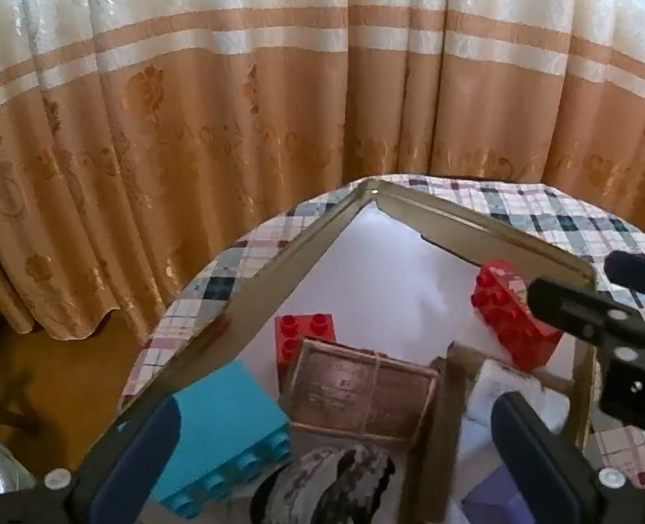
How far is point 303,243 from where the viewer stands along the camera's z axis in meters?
0.256

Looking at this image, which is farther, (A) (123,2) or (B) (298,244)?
(A) (123,2)

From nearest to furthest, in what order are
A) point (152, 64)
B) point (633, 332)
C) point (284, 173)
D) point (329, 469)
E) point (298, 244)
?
point (633, 332) → point (329, 469) → point (298, 244) → point (152, 64) → point (284, 173)

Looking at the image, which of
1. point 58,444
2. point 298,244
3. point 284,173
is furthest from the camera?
point 58,444

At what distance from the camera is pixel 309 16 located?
463 mm

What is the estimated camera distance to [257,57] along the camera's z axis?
49.9 centimetres

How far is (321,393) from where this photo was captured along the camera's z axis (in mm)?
169

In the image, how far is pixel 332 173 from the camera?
0.598 meters

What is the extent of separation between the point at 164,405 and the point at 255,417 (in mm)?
59

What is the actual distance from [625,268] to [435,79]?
1.394ft

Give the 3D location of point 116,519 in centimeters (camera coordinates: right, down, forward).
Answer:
(-4.5, 5.4, 6.2)

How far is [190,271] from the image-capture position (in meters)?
0.779

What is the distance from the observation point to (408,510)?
0.147 metres

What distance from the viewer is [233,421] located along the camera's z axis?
0.465 feet

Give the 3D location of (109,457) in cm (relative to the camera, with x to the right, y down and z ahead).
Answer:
(-4.8, 4.2, 7.0)

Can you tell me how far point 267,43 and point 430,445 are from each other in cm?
55.2

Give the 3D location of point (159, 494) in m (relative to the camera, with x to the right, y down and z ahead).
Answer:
(-0.061, 0.084, 0.117)

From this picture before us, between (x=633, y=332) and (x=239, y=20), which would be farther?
(x=239, y=20)

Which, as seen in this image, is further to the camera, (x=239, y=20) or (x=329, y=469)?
(x=239, y=20)

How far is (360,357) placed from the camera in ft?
0.564

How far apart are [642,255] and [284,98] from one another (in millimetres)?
528

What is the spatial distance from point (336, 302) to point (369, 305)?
0.022 m

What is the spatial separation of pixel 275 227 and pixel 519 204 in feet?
0.832
